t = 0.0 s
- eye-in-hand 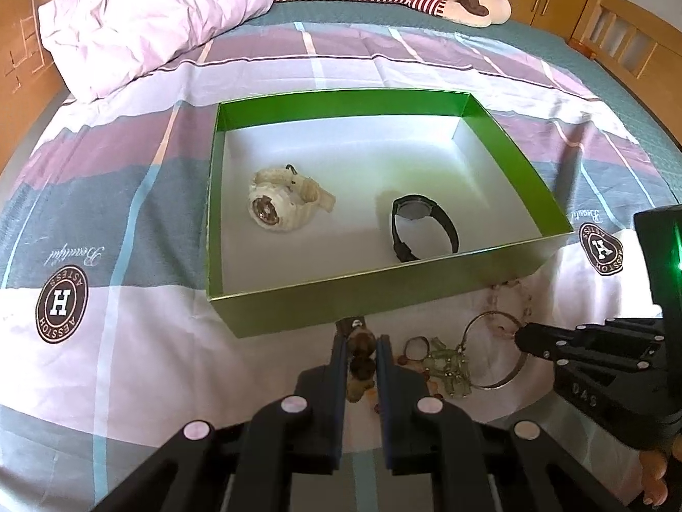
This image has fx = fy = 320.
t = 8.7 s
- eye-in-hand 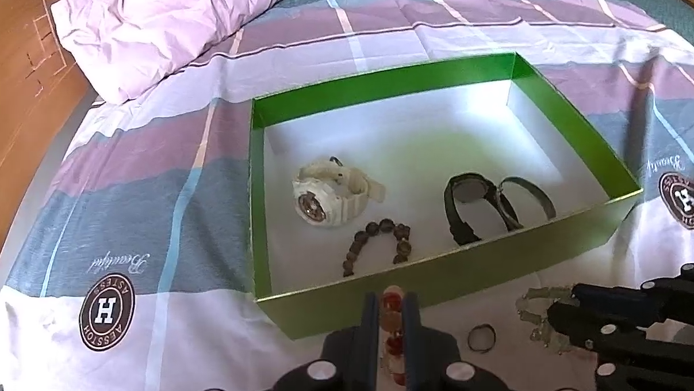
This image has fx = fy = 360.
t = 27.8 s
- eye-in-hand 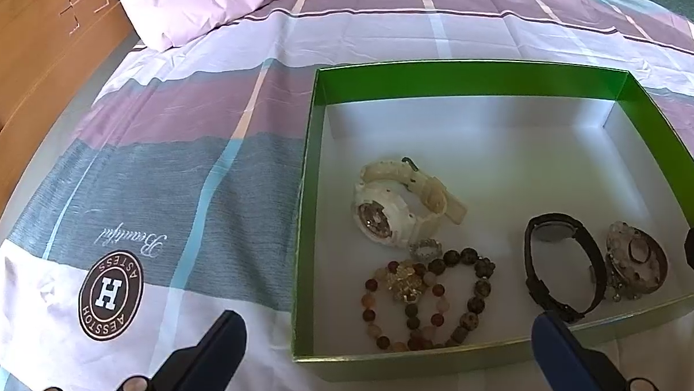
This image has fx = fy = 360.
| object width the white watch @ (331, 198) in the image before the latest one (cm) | 7 |
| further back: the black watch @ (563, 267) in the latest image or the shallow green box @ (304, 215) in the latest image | black watch |
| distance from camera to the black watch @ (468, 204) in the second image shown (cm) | 30 |
